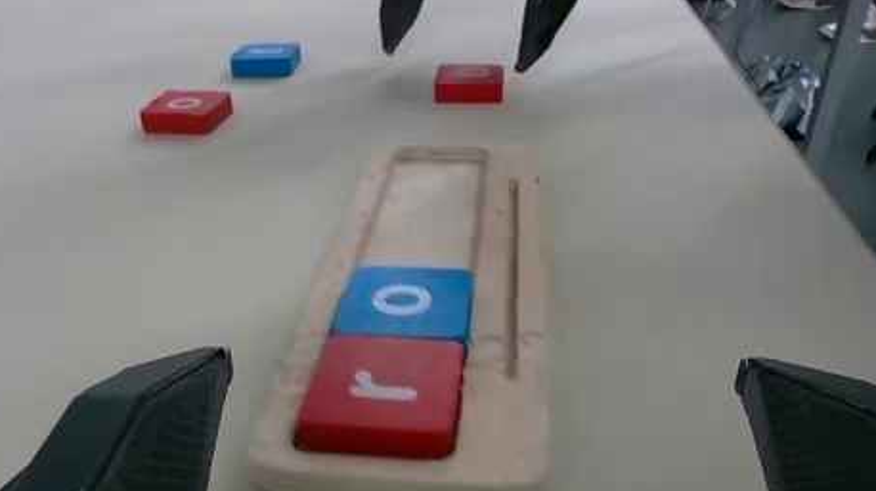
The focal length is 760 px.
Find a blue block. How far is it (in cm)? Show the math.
Position in the image: (387, 300)
Edges: (343, 297), (469, 306)
Span in the image = sqrt((469 - 343)**2 + (306 - 297)**2) = 126 px
True span ~ 3.0 cm
Depth = focal length * true span / span in the image = 760 * 3.0 / 126 = 18.1 cm
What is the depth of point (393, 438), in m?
0.139
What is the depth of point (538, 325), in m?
0.174
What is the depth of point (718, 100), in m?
0.337
